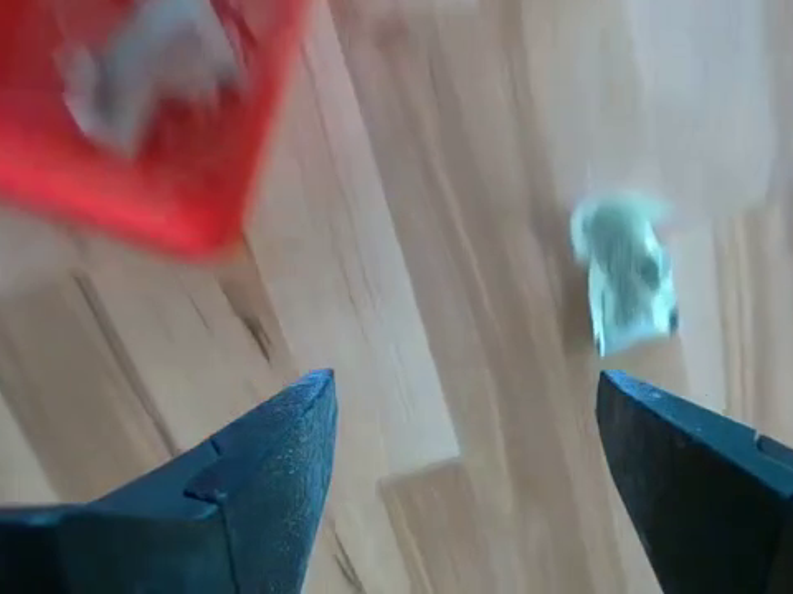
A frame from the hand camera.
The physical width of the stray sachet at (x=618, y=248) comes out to 1.1 inches.
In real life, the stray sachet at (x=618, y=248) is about 2.0 inches long.
